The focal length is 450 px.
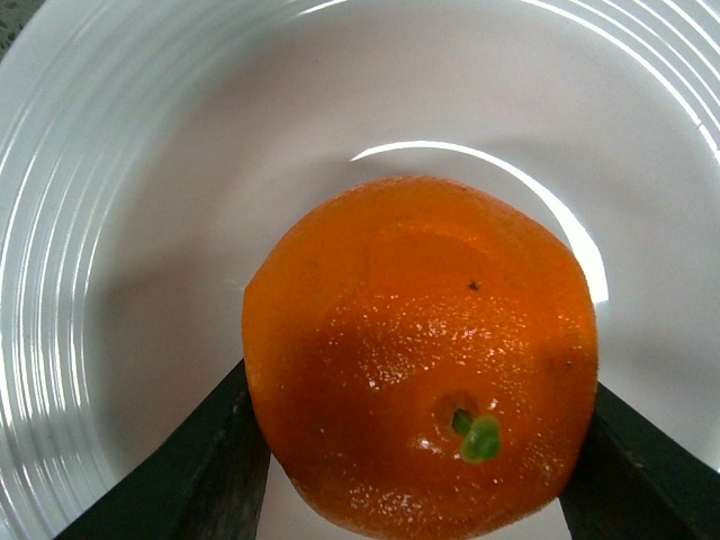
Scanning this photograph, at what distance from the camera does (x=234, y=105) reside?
0.337 ft

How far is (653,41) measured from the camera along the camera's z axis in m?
0.106

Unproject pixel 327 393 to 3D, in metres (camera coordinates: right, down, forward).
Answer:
(-0.005, 0.018, 0.069)

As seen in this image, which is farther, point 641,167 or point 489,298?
point 641,167

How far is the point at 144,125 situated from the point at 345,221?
0.177 ft

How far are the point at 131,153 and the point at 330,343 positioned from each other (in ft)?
0.210

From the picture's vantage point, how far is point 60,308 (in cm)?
9.4

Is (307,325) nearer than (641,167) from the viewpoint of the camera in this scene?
Yes

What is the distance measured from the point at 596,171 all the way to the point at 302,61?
8.3 cm

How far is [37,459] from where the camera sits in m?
0.093

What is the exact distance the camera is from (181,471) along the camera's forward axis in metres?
0.062

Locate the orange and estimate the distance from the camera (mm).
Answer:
(422, 360), 67 mm

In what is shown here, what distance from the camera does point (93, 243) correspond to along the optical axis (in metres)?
0.095

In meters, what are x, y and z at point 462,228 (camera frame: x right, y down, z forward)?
(0.017, -0.008, 0.072)

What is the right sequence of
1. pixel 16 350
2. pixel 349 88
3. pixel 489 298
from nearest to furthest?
pixel 489 298, pixel 16 350, pixel 349 88

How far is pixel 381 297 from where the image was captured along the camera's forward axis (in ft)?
0.222

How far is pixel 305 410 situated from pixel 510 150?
92mm

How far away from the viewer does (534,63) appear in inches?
4.36
